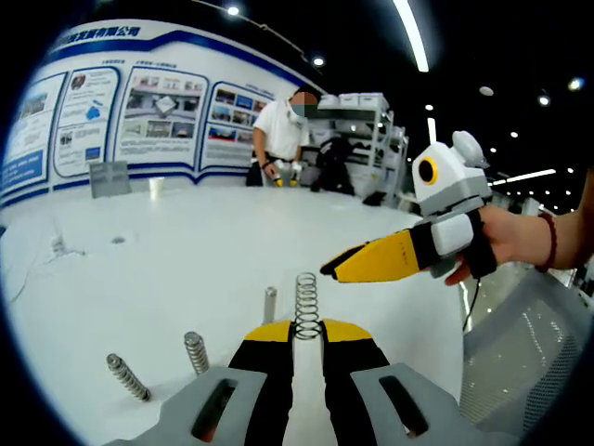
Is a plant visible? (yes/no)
no

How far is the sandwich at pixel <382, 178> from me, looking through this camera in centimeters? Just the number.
can't see any sandwich

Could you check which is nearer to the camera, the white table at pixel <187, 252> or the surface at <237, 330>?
surface at <237, 330>

